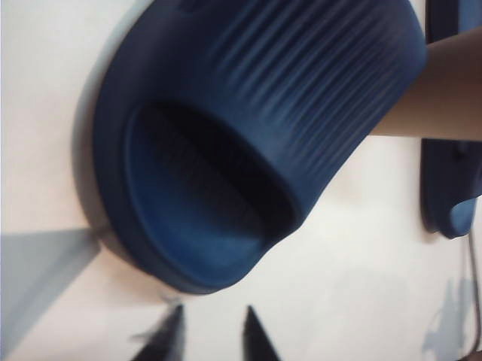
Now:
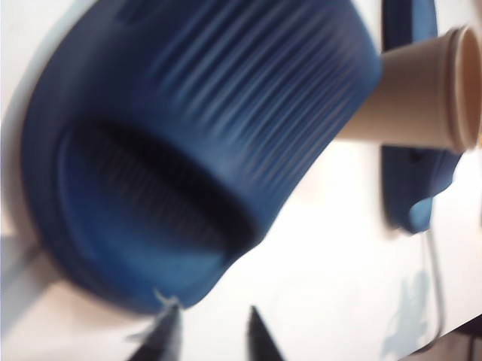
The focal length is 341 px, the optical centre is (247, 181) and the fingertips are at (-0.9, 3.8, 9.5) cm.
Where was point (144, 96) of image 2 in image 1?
[203, 78]
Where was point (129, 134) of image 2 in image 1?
[187, 115]
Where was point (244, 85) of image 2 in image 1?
[293, 67]
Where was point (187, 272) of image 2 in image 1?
[228, 253]
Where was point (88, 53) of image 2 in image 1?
[152, 43]
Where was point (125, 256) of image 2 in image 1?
[175, 231]
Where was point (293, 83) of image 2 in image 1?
[340, 65]
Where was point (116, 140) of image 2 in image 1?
[174, 122]
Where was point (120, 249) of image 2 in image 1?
[171, 224]
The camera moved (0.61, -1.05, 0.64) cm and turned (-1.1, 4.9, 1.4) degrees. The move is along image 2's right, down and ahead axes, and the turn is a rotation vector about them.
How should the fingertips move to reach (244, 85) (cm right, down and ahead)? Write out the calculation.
In image 1: (293, 67)
Lens distortion: small
Without the rotation = (293, 67) rotated by (1.1, -4.9, -1.4) degrees = (261, 60)
Disparity in y = 60 − 85 = -25 px
Pixels from centre = 60 − 181 = -121 px
Depth = (focal length × move down − pixels from centre × move ahead) ÷ disparity = (341 × (-1.05) − (-121) × 0.64) ÷ (-25) = (-358.05 − (-77.44)) ÷ (-25) = -280.61 ÷ (-25) = 11.2 cm
Right of the camera = (x − centre x) × depth ÷ focal length = (244 − 247) × 11.2 ÷ 341 = -0.1 cm
Down from the camera = (y − centre y) × depth ÷ focal length = (85 − 181) × 11.2 ÷ 341 = -3.2 cm
Offset = (right, down, depth) − fingertips = (-0.1, -3.2, 11.2) − (-0.9, 3.8, 9.5) = (0.8, -7.0, 1.7) cm
Is that point where the fingertips would close? no
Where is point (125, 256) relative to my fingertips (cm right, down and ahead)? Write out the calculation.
In image 1: (175, 231)
Lens distortion: small
Without the rotation = (175, 231) rotated by (1.1, -4.9, -1.4) degrees = (145, 227)
Disparity in y = 227 − 256 = -29 px
Pixels from centre = 227 − 181 = 46 px
Depth = (focal length × move down − pixels from centre × move ahead) ÷ disparity = (341 × (-1.05) − 46 × 0.64) ÷ (-29) = (-358.05 − 29.44) ÷ (-29) = -387.49 ÷ (-29) = 13.4 cm
Right of the camera = (x − centre x) × depth ÷ focal length = (125 − 247) × 13.4 ÷ 341 = -4.8 cm
Down from the camera = (y − centre y) × depth ÷ focal length = (256 − 181) × 13.4 ÷ 341 = 2.9 cm
Offset = (right, down, depth) − fingertips = (-4.8, 2.9, 13.4) − (-0.9, 3.8, 9.5) = (-3.9, -0.9, 3.9) cm
Is that point where the fingertips would close? no
